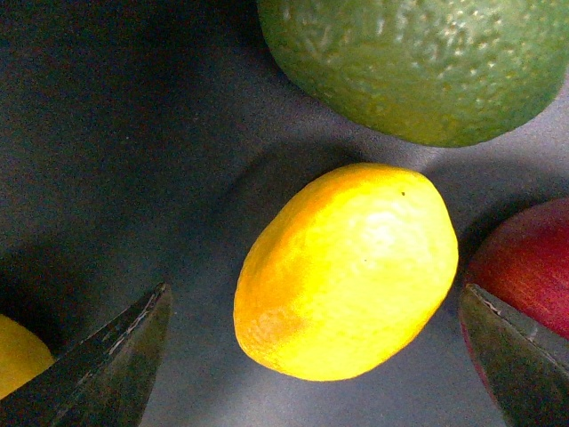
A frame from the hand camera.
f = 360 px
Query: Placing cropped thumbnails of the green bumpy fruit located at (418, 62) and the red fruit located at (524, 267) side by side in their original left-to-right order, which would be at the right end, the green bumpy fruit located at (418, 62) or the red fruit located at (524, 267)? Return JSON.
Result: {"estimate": "the red fruit"}
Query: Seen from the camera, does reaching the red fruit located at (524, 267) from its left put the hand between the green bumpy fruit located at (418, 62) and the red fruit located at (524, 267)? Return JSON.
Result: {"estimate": "yes"}
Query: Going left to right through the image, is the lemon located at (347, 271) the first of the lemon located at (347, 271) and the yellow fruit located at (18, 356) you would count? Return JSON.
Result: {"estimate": "no"}
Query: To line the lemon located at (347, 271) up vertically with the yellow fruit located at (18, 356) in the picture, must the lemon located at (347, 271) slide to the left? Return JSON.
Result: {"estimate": "yes"}
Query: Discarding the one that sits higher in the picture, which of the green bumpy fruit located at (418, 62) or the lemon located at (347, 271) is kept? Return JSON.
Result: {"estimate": "the lemon"}
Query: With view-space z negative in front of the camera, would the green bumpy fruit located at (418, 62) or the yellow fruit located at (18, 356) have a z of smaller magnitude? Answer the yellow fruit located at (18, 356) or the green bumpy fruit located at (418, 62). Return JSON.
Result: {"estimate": "the green bumpy fruit"}
